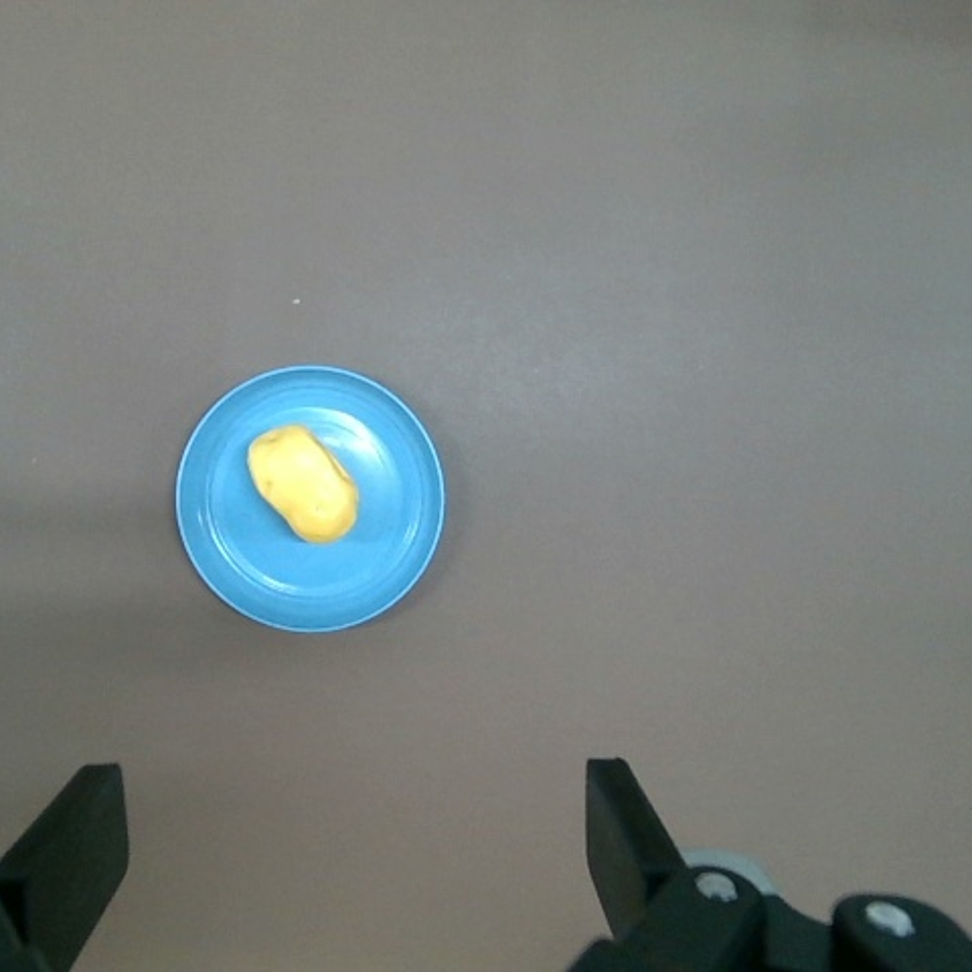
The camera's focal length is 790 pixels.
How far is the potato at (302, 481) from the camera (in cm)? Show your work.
Physical span: about 9.3 cm
Opposite edges: (260, 434), (348, 532)
Span in the image = sqrt((348 - 260)^2 + (532 - 434)^2) = 132 px
Distance = focal length * physical span / span in the image = 790 * 9.3 / 132 = 55.7 cm
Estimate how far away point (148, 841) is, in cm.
61.6
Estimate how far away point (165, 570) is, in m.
0.599
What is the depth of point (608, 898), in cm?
13.3
